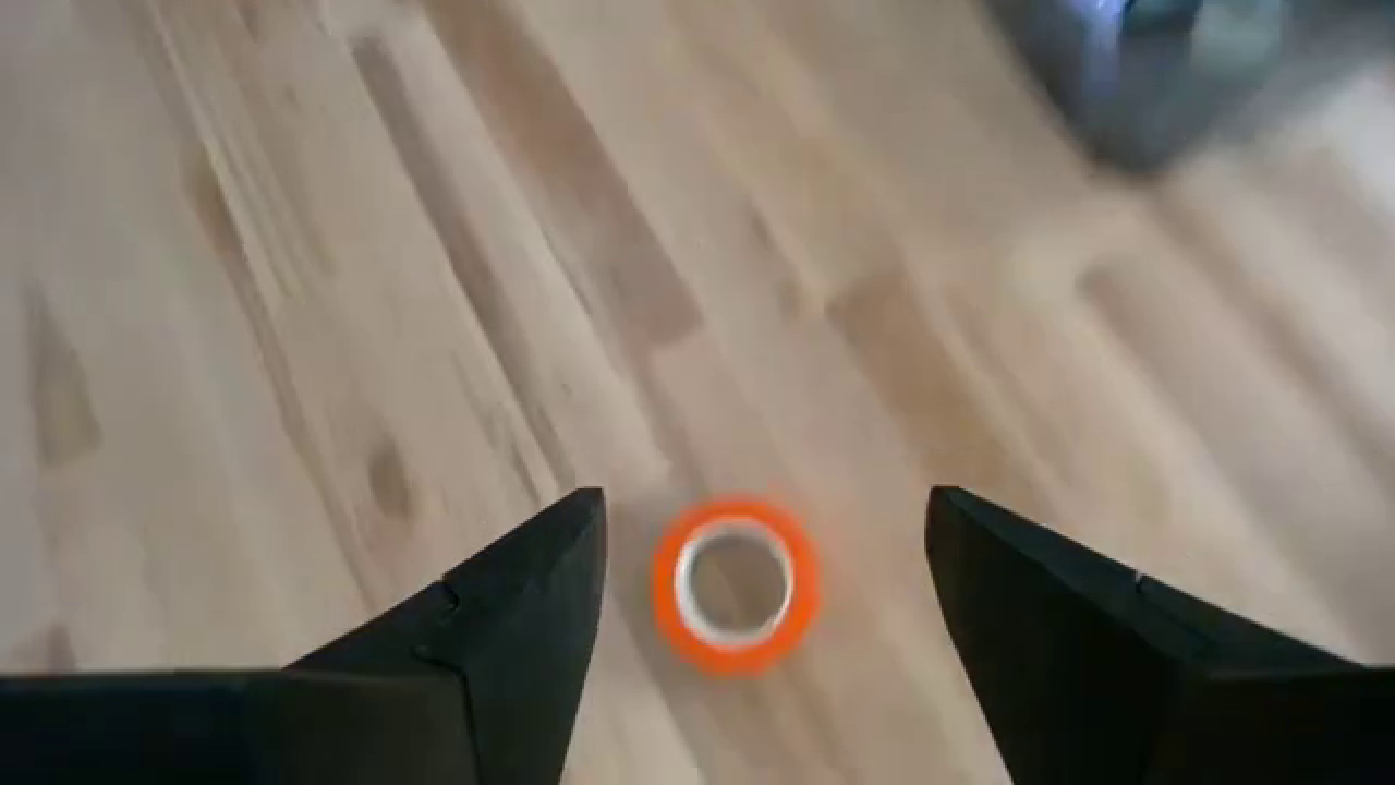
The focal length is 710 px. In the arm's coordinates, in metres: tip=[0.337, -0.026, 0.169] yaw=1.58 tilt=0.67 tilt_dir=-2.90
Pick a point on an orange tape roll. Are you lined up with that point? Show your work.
Orange tape roll: at (733, 653)
Going straight down, the gripper lands at: (818, 569)
Gap right in the image ≈ -0.029 m
Gap up in the image ≈ -0.029 m
Image right, in the arm's axes = (cos(yaw), sin(yaw)) = (cos(1.58), sin(1.58)) = (-0.009, 1.000)
Image up, in the arm's axes = (-sin(yaw), cos(yaw)) = (-1.000, -0.009)
Move = gap right · image right + gap up · image up = -0.029 · (-0.009, 1.000) + (-0.029) · (-1.000, -0.009) = (0.029, -0.029) m
Target = tip + move = (0.337, -0.026) + (0.029, -0.029) = (0.366, -0.055) m
Length of the move = √(0.029² + (-0.029)²) = 0.041 m
Lined up (within 0.02 m)? 0.041 ≥ 0.02, so no
